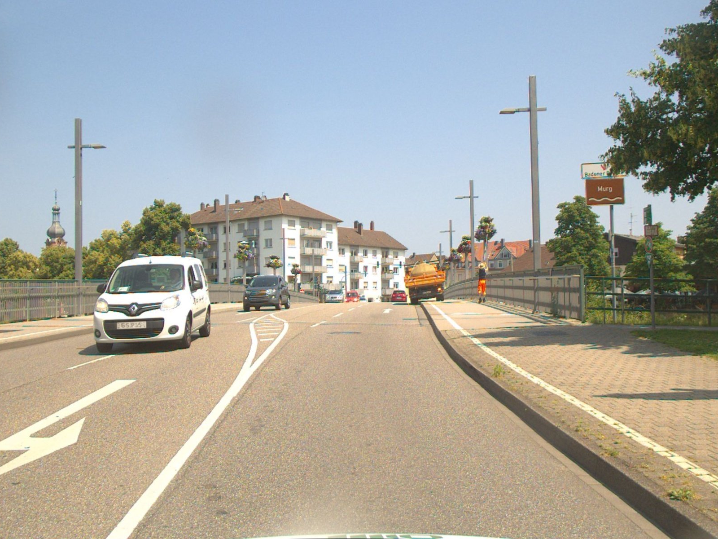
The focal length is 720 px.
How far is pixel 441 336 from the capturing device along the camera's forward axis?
1625 centimetres

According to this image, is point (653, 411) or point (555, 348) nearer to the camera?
point (653, 411)

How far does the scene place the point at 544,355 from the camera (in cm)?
1119

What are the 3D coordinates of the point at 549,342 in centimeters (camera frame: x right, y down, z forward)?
(328, 121, 1259)

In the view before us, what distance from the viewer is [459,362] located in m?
11.8

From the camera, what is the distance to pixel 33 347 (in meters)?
15.6

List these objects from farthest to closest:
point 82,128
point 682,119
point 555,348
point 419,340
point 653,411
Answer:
point 82,128 → point 419,340 → point 682,119 → point 555,348 → point 653,411

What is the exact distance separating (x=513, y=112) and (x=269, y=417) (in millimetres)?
17631

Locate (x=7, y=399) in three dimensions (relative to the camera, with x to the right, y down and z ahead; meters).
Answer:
(-4.23, 1.49, 8.67)

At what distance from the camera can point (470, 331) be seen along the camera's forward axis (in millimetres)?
15432

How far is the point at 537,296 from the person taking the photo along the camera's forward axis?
22.3 metres

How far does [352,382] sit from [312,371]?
931 mm

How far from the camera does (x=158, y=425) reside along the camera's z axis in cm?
694

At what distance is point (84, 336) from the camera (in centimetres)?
1868

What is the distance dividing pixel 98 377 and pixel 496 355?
5936 millimetres

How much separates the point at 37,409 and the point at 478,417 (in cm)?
470

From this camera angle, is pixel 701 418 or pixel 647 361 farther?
pixel 647 361

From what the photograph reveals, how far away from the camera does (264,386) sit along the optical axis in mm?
9203

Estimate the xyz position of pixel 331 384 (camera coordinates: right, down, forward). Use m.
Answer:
(-0.35, 1.43, 9.44)

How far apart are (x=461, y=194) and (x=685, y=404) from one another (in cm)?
3832

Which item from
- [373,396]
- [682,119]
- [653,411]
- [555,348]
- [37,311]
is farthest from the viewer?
[37,311]

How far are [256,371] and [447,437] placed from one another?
449cm

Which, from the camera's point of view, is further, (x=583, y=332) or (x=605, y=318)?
(x=605, y=318)
